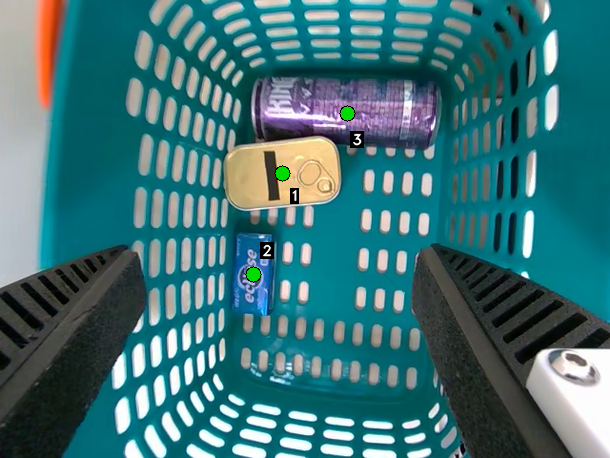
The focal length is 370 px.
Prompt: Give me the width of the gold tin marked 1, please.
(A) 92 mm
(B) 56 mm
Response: (B)

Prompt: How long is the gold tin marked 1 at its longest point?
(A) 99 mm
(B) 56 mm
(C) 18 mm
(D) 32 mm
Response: (A)

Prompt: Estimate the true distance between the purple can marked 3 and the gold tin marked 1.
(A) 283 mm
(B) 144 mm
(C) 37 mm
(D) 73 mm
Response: (D)

